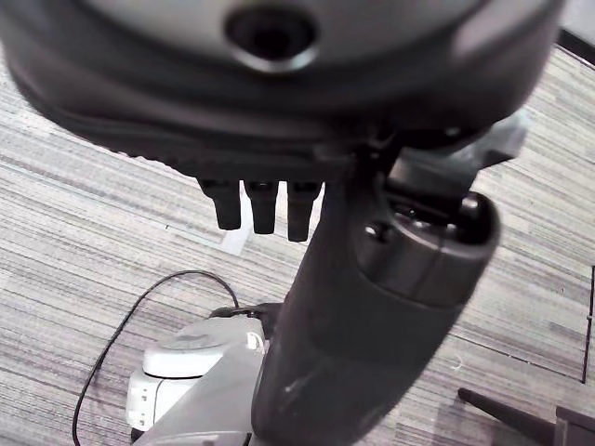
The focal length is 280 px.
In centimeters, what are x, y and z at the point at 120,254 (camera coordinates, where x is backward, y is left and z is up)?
(-57.2, 37.2, -3.8)

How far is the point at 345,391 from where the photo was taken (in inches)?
3.62

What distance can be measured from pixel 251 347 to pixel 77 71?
0.302 meters

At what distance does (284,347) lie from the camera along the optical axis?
0.322ft

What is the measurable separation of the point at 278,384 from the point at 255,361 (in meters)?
0.171

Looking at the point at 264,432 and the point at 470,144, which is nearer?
the point at 470,144

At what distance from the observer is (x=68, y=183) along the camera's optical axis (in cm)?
57.7

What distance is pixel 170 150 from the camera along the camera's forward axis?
5.6cm

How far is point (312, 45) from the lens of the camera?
4.1 cm

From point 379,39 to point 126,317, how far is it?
654 millimetres

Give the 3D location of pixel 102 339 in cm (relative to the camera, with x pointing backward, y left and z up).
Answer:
(-53.7, 38.4, -20.3)

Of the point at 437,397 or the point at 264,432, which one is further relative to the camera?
the point at 437,397

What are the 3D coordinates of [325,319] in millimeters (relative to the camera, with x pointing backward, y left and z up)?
(-79, -8, -24)

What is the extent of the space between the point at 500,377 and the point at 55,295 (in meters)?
1.028

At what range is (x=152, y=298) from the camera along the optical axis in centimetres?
56.7

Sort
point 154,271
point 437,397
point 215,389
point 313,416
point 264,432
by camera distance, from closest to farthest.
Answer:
1. point 313,416
2. point 264,432
3. point 215,389
4. point 154,271
5. point 437,397

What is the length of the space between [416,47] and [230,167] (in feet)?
0.147

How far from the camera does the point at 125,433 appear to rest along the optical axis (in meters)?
0.517

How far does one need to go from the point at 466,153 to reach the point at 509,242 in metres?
0.899

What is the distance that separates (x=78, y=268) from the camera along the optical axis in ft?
1.811

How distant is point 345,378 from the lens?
8.9 cm

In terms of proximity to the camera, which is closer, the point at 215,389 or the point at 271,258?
the point at 215,389

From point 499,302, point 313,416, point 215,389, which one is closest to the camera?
point 313,416
